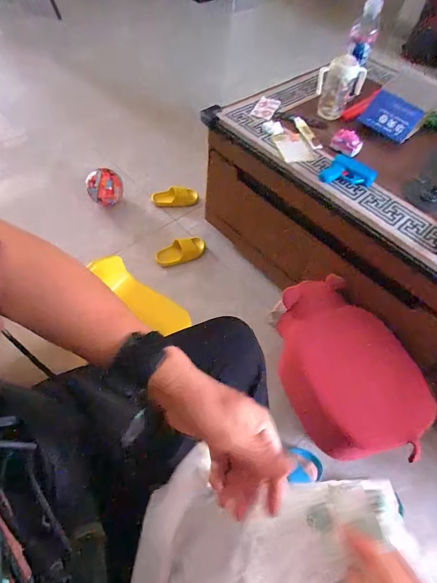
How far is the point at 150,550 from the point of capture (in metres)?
0.348

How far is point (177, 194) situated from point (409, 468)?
1.082 metres

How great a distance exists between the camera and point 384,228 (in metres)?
0.687

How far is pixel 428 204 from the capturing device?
29.36 inches

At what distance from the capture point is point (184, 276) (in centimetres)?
113.0

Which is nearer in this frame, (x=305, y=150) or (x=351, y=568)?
(x=351, y=568)

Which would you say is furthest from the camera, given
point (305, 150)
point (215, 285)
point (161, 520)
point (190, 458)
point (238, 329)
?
point (215, 285)

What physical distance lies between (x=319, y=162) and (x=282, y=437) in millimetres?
675

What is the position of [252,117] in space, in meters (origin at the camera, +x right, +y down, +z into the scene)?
(0.088, -0.455, 0.873)

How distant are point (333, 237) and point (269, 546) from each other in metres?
0.609

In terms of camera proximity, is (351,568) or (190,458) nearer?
(351,568)

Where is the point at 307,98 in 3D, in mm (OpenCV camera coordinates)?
(252, -546, 944)

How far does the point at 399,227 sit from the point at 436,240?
74 mm

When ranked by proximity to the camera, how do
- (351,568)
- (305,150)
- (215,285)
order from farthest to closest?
(215,285)
(305,150)
(351,568)

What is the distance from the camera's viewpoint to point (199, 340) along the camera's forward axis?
0.540 metres

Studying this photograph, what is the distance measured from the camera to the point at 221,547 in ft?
1.145

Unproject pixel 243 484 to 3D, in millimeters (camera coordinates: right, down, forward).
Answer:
(24, 182, 315)

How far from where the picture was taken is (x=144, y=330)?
0.998ft

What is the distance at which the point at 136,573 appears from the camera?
13.05 inches

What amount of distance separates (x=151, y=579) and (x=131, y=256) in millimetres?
985

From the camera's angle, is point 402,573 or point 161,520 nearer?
point 402,573

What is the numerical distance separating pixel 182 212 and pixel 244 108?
1.528ft

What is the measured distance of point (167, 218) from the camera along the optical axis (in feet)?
3.915
